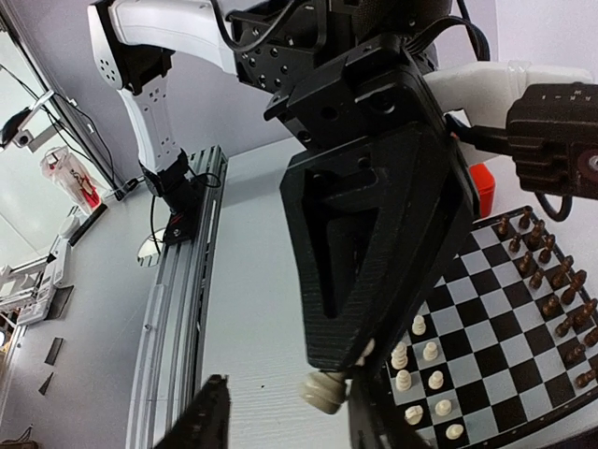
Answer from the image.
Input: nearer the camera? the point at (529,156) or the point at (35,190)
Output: the point at (529,156)
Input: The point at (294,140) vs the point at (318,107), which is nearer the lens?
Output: the point at (318,107)
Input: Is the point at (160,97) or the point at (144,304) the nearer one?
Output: the point at (160,97)
